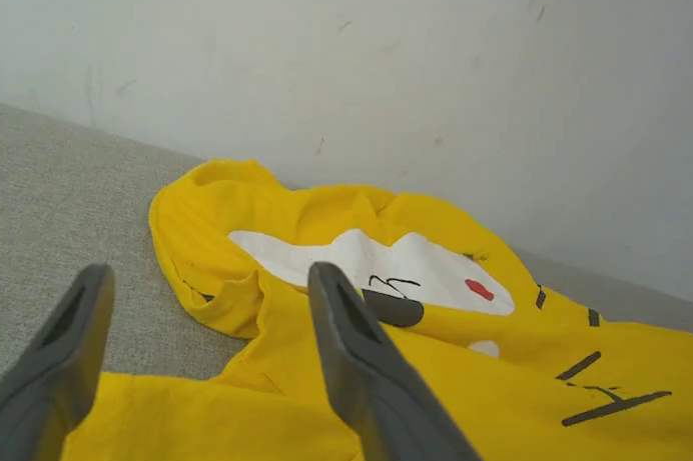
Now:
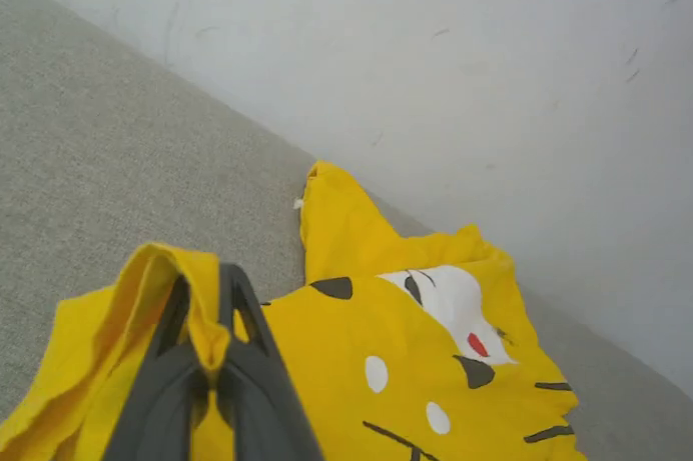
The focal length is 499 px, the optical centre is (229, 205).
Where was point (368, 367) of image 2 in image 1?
hidden
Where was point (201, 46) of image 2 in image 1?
[125, 102]
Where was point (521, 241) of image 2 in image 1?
[497, 207]
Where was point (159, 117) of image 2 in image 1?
[77, 163]
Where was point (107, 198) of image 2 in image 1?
[19, 243]
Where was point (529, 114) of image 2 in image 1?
[456, 78]
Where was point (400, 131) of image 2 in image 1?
[340, 131]
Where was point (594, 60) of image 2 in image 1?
[497, 9]
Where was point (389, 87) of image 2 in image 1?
[314, 91]
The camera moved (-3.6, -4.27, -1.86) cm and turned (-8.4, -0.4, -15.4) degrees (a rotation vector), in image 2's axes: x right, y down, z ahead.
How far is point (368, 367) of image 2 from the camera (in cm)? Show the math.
Same point in image 1: hidden, so can't triangulate
Depth ≈ 25.7 cm
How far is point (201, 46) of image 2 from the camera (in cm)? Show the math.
Same point in image 1: (125, 102)
Lens distortion: small
Corrected for the turn = (125, 102) rotated by (8.4, 0.4, 15.4) degrees = (166, -1)
Parallax in y = -1 − 46 = -47 px
Pixels from centre = -1 − 205 = -206 px
Depth = (focal length × move down − pixels from centre × move ahead) / parallax = (499 × (-4.27) − (-206) × (-1.86)) / (-47) = (-2130.73 − 383.16) / (-47) = -2513.89 / (-47) = 53.5 cm
